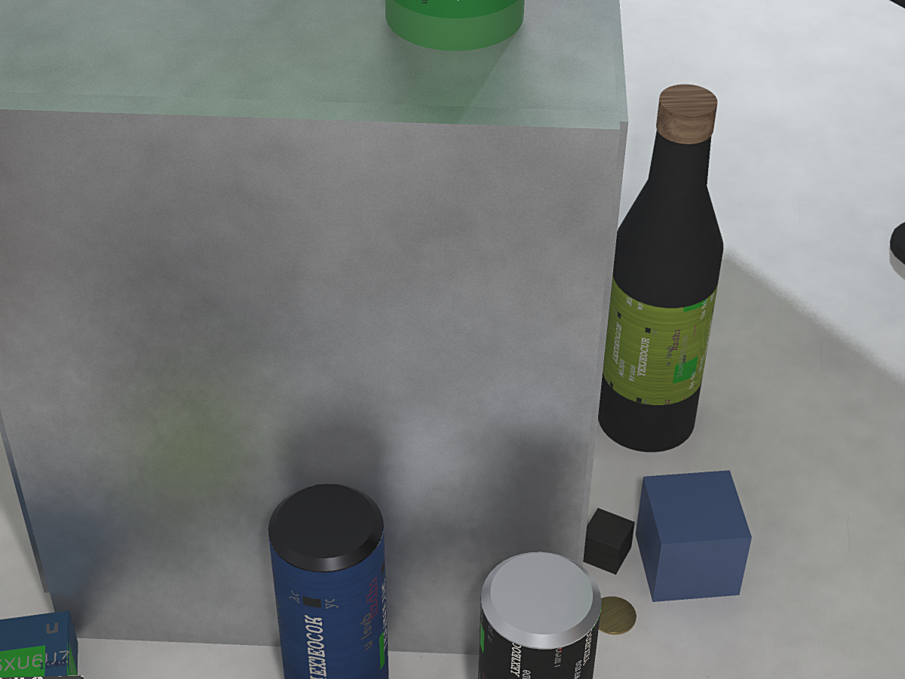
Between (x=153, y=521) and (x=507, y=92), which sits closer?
(x=507, y=92)

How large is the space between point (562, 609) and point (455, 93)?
0.746ft

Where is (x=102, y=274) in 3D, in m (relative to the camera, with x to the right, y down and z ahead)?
(-0.147, -0.027, 0.635)

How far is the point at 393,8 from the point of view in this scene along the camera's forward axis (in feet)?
2.034

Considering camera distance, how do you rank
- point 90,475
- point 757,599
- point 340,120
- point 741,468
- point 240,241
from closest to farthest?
point 340,120, point 240,241, point 90,475, point 757,599, point 741,468

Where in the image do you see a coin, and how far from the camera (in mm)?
[616,616], 818 mm

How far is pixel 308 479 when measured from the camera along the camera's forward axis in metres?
0.714

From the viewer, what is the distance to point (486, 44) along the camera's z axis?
2.027ft

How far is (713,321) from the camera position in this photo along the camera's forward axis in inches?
39.39

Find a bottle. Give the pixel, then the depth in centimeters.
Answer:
[664, 284], 82.4 centimeters

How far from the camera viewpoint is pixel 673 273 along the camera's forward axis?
81.8cm

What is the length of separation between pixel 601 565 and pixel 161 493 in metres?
0.257

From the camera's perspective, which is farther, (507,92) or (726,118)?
(726,118)

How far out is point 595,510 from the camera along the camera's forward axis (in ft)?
2.876

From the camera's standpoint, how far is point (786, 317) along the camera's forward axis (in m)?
1.004

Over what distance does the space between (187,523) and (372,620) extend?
0.104 m

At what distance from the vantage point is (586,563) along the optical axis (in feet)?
2.780

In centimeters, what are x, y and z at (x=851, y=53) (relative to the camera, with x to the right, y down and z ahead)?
(33.0, -23.6, 125.1)

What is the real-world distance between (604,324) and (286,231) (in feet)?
0.467
